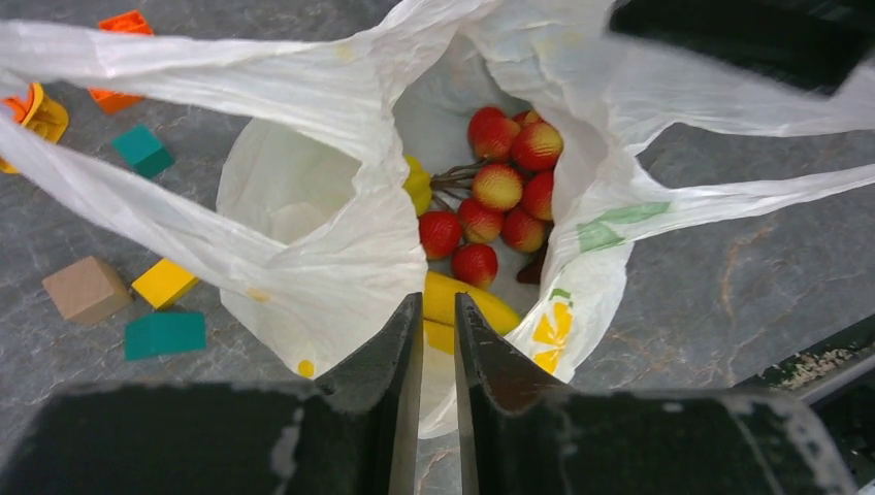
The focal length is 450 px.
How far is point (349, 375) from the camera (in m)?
0.083
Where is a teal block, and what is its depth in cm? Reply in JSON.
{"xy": [165, 332], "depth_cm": 29.0}
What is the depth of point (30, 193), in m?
0.314
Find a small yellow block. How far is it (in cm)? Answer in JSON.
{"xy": [165, 283], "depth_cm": 30.5}
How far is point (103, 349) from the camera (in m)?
0.295
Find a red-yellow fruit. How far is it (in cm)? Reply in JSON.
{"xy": [496, 186], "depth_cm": 32.1}
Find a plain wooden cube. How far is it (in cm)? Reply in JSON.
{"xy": [86, 289], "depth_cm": 27.8}
